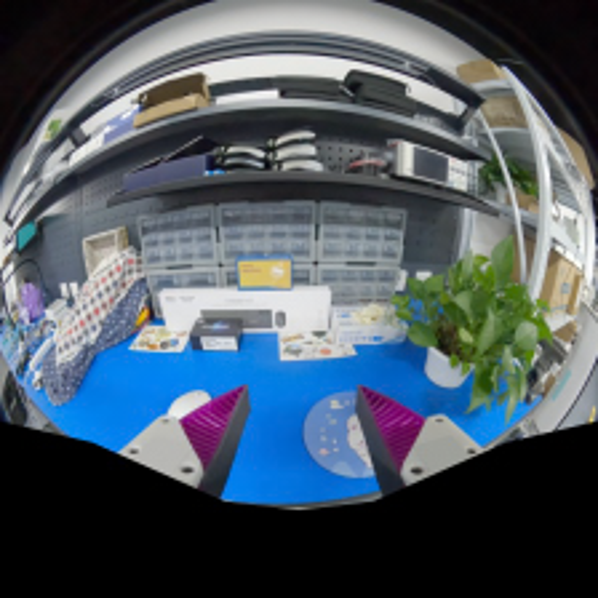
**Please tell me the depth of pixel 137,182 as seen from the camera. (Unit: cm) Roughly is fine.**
Around 48 cm.

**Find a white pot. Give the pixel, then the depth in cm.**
455,343, 44 cm

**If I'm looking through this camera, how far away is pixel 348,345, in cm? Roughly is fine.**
Around 65 cm.

